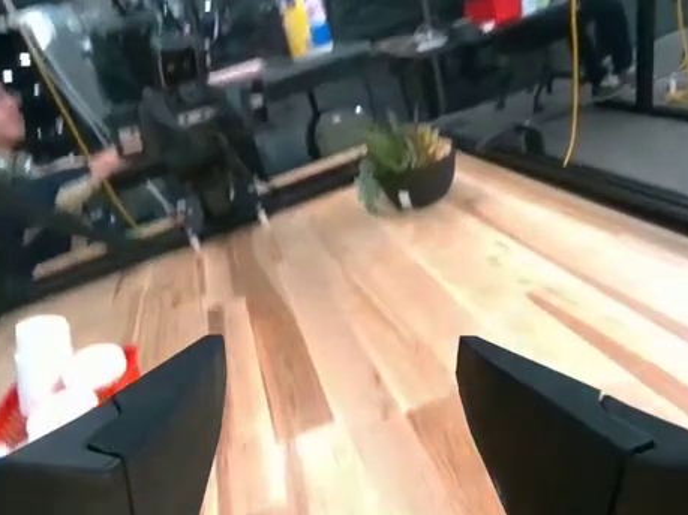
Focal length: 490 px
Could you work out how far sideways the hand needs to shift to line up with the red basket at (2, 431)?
left: 244 mm
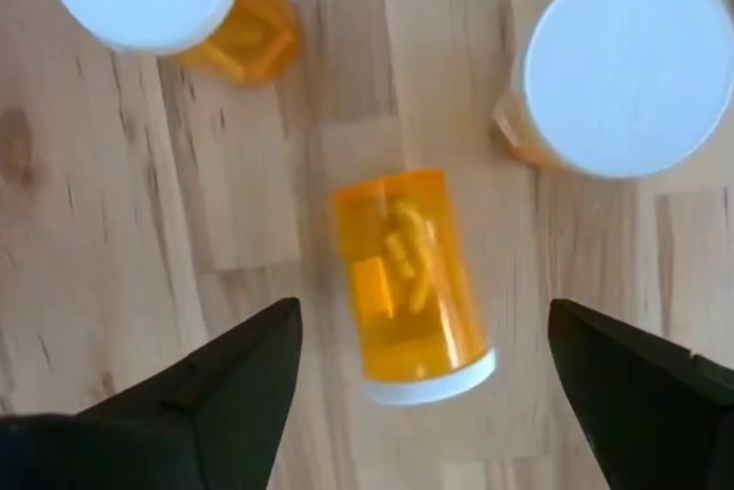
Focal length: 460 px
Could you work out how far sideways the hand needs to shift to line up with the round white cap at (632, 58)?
right: 43 mm
